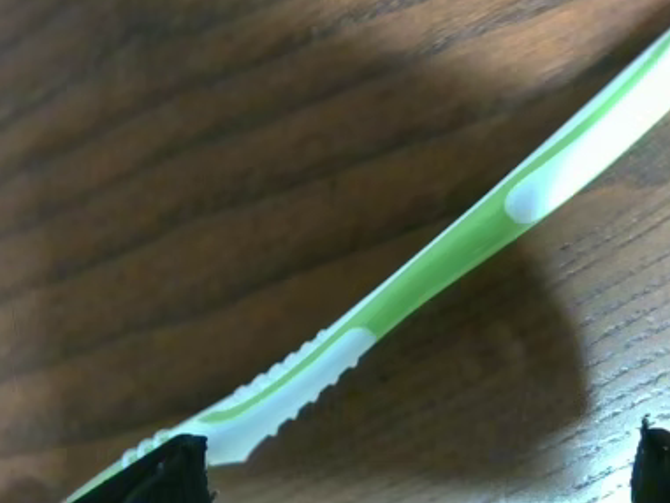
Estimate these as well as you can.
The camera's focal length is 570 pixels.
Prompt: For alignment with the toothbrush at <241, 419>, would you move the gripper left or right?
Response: left

